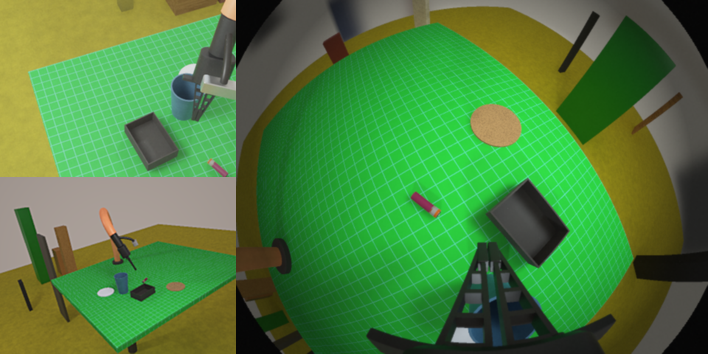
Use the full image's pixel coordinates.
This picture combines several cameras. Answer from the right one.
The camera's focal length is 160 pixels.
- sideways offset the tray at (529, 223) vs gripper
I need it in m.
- Estimate: 0.080 meters to the right.
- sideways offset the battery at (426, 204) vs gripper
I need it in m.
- Estimate: 0.083 meters to the left.
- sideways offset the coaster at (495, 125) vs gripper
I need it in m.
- Estimate: 0.030 meters to the right.
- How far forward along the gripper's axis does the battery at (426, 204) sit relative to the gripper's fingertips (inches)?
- Close to 4.1 inches.
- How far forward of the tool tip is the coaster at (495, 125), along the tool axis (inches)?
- About 7.4 inches.
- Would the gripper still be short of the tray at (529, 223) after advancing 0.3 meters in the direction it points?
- nope
